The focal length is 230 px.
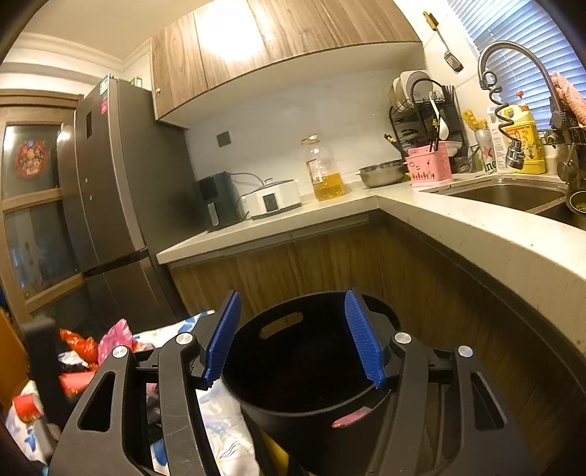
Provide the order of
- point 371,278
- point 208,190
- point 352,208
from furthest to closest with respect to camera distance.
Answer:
point 208,190 > point 371,278 > point 352,208

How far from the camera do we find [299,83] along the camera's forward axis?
3.771ft

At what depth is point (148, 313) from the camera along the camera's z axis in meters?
0.890

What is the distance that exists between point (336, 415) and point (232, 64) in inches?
51.61

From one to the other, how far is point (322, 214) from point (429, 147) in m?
0.437

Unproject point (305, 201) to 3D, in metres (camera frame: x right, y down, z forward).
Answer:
(0.078, -0.206, 1.223)

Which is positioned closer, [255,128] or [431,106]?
[431,106]

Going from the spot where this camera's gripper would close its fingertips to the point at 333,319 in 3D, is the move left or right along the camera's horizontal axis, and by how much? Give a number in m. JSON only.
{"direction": "right", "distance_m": 0.067}

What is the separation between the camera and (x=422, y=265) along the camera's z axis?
1.575ft

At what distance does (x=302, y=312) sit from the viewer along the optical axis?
364mm

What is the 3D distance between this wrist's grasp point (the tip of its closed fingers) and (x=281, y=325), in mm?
877

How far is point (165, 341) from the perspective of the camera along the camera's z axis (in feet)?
1.515

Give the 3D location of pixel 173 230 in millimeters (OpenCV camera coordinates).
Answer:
(-630, -48, 1093)

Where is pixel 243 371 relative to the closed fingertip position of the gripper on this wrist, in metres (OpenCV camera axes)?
(-0.069, 0.151, 0.149)

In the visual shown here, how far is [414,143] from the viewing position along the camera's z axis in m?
1.047

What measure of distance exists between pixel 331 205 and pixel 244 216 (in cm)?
70.6

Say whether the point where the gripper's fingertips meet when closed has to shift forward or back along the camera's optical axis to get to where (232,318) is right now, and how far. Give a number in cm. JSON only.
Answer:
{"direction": "back", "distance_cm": 2.3}

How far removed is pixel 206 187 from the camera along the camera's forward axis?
1.172 meters

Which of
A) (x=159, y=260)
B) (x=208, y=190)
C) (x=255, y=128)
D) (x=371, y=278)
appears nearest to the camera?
(x=371, y=278)

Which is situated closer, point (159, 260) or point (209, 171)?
point (159, 260)

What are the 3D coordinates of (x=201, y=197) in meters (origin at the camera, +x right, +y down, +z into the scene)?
(-0.496, -0.232, 1.171)

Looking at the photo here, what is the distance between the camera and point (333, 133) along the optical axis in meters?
1.229

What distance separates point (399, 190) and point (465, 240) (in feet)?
1.690

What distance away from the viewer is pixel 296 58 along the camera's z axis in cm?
84.3

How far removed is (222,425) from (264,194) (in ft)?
3.129

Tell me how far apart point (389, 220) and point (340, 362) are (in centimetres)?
54.6

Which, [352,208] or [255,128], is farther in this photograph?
[255,128]
